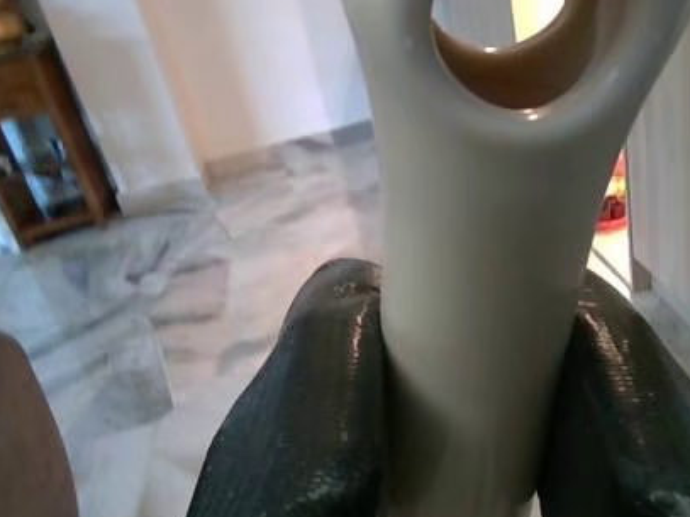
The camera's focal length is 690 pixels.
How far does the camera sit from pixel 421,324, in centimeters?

7 cm.

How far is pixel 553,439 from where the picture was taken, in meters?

0.08 m.

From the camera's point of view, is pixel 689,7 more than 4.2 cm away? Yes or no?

Yes.

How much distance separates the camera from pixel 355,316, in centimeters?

7 cm.

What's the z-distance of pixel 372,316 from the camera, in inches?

3 in.

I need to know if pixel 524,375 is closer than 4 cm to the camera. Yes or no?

No.

